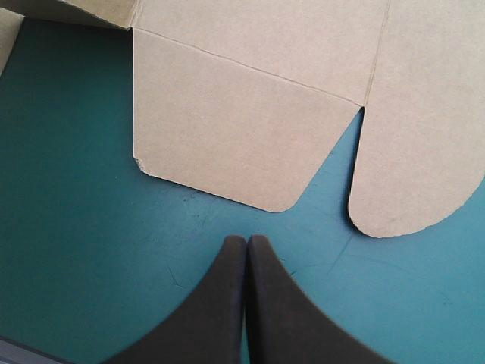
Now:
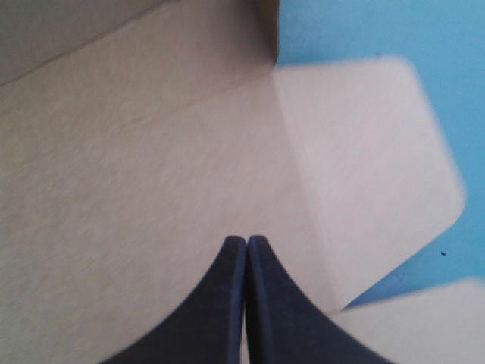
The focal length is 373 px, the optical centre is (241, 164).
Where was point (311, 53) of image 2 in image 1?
out of view
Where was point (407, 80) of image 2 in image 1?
out of view
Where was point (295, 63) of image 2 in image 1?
out of view
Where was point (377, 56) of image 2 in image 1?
out of view
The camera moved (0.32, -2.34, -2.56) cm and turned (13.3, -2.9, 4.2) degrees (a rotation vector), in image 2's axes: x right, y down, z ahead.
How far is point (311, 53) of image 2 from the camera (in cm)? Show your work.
Same point in image 1: out of view, so can't triangulate
Estimated depth: about 38.4 cm
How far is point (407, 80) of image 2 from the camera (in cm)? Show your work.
Same point in image 1: out of view, so can't triangulate
Estimated depth: about 36.6 cm
